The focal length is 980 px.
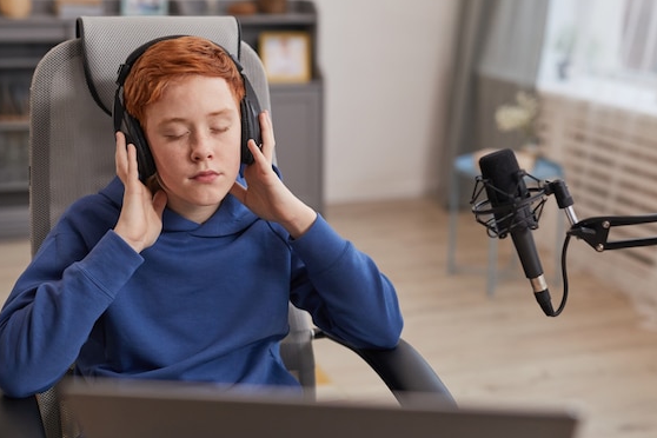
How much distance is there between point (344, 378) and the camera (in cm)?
285

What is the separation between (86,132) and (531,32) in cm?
289

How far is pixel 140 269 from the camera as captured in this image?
1416 millimetres

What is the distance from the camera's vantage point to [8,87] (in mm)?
4066

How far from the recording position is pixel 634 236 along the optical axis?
3571 mm

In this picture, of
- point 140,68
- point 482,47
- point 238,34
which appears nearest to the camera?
point 140,68

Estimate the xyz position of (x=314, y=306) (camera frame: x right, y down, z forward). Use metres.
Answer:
(-0.02, 0.14, 1.52)

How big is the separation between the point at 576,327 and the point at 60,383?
2.12 m

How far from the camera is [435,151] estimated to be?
492cm

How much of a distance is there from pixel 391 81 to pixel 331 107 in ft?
1.06

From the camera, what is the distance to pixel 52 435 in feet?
5.15

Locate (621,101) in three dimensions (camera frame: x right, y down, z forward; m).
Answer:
(1.07, -0.43, 3.59)

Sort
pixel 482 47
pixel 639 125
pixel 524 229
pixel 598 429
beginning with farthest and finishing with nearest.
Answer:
pixel 482 47
pixel 639 125
pixel 598 429
pixel 524 229

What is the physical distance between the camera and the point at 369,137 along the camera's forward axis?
15.8ft

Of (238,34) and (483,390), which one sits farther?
(483,390)

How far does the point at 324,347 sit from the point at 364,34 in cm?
204

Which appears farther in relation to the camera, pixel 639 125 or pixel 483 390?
pixel 639 125

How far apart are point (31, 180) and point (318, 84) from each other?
2.77 metres

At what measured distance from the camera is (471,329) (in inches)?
127

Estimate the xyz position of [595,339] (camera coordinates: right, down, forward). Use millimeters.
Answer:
(854, 386, 3132)

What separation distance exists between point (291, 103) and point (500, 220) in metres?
3.32

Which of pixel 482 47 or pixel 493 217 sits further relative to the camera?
pixel 482 47

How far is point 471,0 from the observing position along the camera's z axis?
455 centimetres
